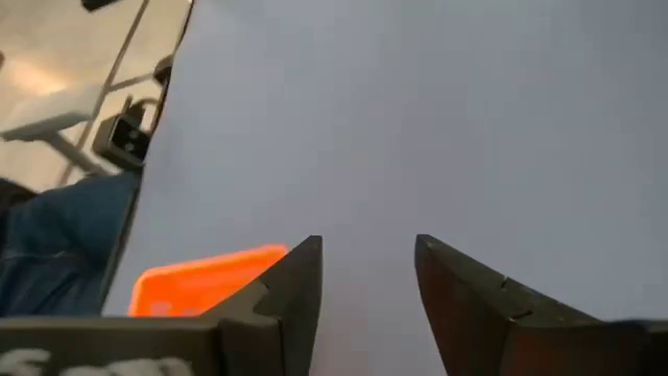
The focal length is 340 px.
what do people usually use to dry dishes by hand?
a tea towel
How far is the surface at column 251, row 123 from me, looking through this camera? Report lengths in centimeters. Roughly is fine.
Approx. 36 cm
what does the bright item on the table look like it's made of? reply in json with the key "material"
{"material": "plastic"}
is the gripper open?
yes, there's a clear gap between its two fingers.
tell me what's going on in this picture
a dark two-fingered gripper is held open over a plain pale table, with an orange container near its left finger and someone's blue jeans partly visible off to the left.
